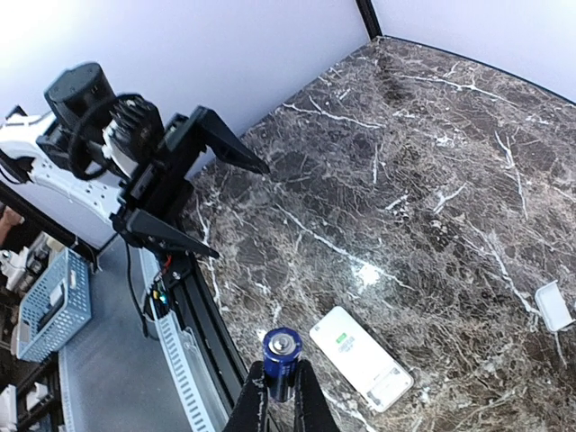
Depth estimate for pixel (131, 189), please. -> I'd estimate 248 mm.
Locate the blue battery and estimate the distance from the camera (millimeters). -> (283, 355), 75 mm
